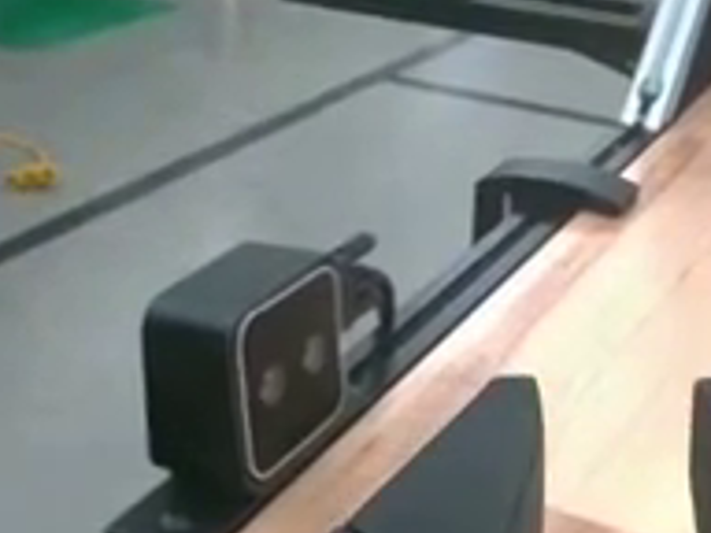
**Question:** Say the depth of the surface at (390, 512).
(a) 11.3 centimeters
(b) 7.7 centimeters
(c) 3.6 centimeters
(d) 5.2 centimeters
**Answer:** (b)

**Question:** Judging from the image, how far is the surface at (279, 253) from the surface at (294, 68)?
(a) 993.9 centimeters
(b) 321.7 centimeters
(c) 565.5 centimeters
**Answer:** (b)

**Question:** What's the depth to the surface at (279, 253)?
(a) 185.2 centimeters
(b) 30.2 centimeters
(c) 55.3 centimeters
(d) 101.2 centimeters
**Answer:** (b)

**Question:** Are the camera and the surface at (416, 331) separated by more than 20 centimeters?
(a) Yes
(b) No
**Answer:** (a)

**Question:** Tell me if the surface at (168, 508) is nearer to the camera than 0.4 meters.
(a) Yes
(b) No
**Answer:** (a)

